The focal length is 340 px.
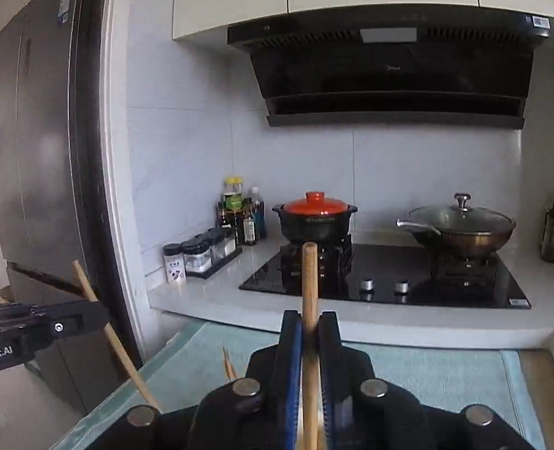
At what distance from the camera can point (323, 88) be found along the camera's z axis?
101.9 centimetres

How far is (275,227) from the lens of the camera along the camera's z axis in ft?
4.430

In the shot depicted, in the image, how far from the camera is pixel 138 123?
0.842 meters

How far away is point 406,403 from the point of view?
0.069 meters

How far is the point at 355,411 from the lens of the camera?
75mm

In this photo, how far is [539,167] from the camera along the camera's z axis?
3.047 ft

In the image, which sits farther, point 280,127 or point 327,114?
point 280,127

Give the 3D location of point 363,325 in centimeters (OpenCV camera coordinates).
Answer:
(18.1, 21.5, 68.7)

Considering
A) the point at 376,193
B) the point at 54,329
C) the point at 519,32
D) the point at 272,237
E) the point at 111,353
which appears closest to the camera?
the point at 54,329

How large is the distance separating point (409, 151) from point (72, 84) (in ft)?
3.613

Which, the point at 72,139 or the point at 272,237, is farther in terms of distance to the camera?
the point at 272,237

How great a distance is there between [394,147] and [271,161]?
0.467m

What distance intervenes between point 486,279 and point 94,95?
3.698 feet

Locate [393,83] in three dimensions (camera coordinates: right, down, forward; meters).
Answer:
(0.347, -0.435, 0.934)

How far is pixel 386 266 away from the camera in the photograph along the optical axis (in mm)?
971

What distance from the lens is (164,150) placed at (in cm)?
95.8

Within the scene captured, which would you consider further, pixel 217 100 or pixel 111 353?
pixel 217 100

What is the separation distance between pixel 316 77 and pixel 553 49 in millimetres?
853

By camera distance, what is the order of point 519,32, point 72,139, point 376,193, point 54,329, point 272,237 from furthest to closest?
point 272,237
point 376,193
point 72,139
point 519,32
point 54,329

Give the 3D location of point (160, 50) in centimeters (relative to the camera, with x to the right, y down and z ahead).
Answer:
(-35.5, -51.3, 87.8)

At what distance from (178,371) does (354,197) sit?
855 mm

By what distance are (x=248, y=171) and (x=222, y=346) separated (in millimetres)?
783

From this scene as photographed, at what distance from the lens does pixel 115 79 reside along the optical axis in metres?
0.732
